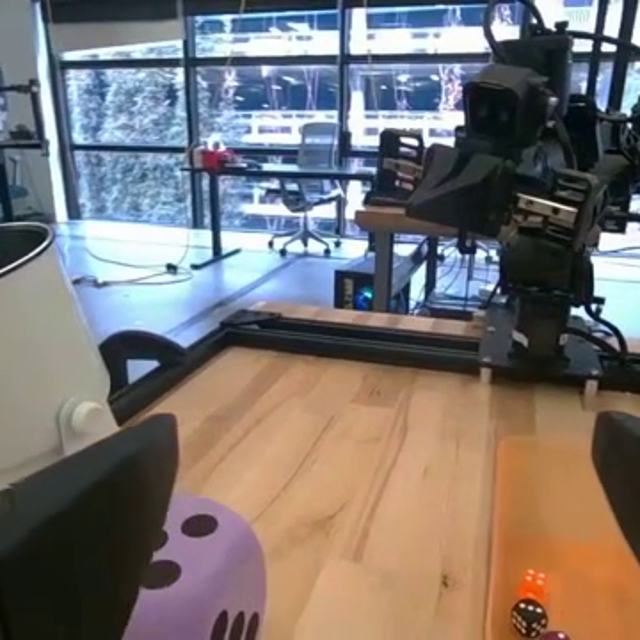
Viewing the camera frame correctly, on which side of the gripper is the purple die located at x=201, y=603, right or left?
left
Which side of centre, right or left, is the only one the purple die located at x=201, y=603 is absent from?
right
